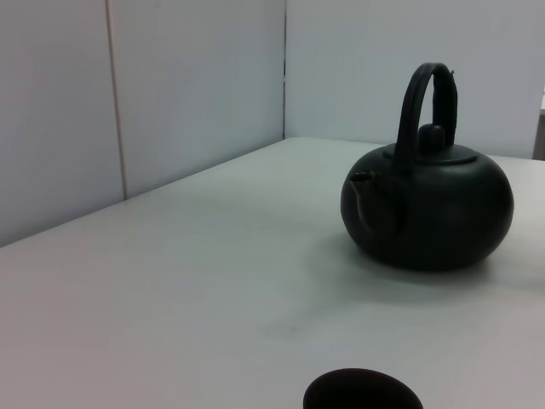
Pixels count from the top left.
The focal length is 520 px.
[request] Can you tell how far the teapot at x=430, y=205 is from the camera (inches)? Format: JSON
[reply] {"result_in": 14.7}
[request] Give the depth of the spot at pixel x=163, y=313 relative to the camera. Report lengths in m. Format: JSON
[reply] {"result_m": 0.356}
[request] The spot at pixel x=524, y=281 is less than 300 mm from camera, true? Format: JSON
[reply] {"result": false}
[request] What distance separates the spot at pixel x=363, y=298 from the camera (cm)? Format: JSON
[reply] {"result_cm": 37.3}
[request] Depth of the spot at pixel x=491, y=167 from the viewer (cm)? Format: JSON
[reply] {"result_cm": 39.5}
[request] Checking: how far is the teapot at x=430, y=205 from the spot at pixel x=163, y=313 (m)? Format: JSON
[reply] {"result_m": 0.203}
